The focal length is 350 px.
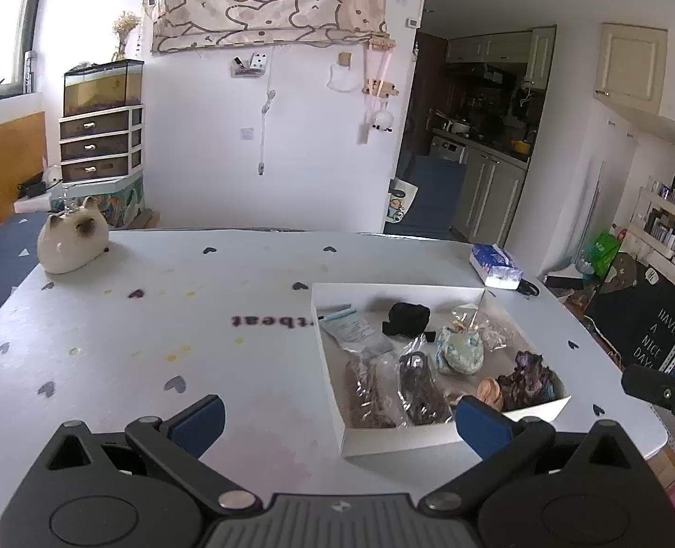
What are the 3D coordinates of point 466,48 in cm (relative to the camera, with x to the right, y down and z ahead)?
(122.7, -223.7, 272.8)

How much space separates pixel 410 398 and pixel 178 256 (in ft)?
1.722

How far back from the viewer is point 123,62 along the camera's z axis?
0.977m

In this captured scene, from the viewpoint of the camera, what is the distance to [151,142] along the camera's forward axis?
1332mm

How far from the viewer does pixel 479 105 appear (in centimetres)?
319.4

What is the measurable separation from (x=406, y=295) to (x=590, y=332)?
5.335 ft

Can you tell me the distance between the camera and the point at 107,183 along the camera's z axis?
109.7cm

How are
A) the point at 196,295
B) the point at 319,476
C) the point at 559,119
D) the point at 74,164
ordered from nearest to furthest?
the point at 319,476, the point at 196,295, the point at 74,164, the point at 559,119

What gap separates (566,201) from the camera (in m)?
1.722

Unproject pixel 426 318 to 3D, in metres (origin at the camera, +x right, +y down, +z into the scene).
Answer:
(0.136, 0.067, 0.523)

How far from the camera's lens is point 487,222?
2.564 m

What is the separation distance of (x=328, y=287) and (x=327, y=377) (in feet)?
0.618

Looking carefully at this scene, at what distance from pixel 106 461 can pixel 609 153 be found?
2.390 m

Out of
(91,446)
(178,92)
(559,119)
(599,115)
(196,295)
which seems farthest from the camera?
(559,119)

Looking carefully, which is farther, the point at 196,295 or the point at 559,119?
the point at 559,119

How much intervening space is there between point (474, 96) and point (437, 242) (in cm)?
326.7

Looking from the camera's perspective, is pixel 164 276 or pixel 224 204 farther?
pixel 224 204

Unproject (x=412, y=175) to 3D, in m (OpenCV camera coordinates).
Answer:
(0.369, -0.499, 1.674)

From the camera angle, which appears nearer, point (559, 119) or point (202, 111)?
point (202, 111)

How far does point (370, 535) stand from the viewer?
0.046m

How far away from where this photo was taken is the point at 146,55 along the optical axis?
1.109 m

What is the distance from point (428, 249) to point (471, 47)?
2.986 meters

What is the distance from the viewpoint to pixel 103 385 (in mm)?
357
